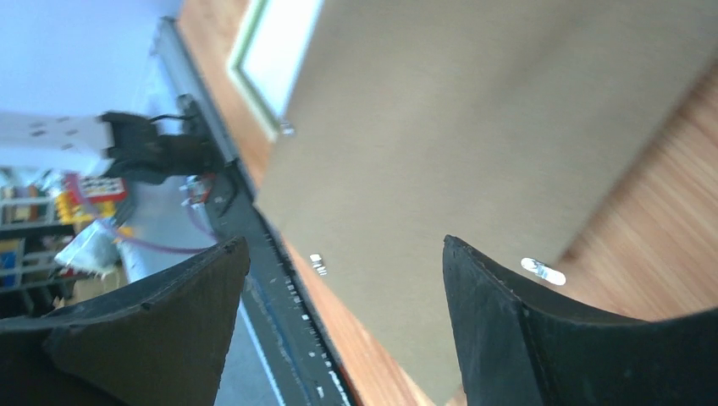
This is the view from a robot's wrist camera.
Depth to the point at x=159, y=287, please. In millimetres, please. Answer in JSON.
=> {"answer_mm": 91}
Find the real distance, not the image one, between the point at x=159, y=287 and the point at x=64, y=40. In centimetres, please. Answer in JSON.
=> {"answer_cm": 76.0}
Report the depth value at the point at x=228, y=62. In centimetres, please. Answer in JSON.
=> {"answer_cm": 48.1}
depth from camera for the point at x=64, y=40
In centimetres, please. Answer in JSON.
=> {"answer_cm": 62.2}
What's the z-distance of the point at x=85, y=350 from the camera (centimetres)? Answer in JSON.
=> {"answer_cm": 6.0}
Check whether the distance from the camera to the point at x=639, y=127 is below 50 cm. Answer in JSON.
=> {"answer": true}
